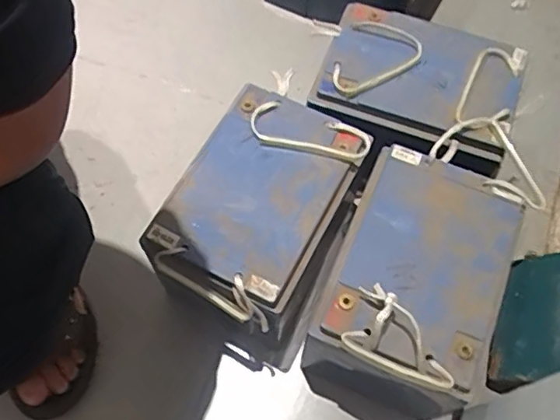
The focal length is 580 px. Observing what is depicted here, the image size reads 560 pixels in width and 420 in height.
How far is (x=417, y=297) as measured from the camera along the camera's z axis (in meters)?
0.54

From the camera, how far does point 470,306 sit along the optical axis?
536mm

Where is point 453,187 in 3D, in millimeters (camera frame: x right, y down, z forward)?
(181, -24, 604)

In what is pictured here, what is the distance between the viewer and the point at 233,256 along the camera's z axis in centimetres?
56.1

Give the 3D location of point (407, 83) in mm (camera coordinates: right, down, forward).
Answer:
(152, -151, 694)

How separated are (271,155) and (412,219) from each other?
0.16 m

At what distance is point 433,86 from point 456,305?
0.912ft

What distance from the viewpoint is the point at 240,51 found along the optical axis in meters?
0.97

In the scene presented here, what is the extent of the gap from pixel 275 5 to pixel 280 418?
0.67m

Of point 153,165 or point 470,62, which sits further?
point 153,165

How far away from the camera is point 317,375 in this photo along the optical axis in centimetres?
67.8

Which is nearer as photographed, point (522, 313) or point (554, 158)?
point (522, 313)

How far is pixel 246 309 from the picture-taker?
56.3cm

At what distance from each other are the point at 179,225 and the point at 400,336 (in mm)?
236

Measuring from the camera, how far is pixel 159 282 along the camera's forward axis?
28.78 inches

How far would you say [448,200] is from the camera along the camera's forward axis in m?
0.60

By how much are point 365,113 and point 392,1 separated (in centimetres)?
25.0

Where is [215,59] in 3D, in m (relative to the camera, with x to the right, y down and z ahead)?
(-0.108, -0.251, 0.965)

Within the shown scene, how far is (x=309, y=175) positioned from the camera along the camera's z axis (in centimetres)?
60.5

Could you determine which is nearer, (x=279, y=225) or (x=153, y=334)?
(x=279, y=225)

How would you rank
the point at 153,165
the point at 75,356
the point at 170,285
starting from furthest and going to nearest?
1. the point at 153,165
2. the point at 170,285
3. the point at 75,356

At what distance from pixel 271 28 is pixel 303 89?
13.0 cm

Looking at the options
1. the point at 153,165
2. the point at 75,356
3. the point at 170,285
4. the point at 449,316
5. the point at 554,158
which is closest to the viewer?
the point at 449,316
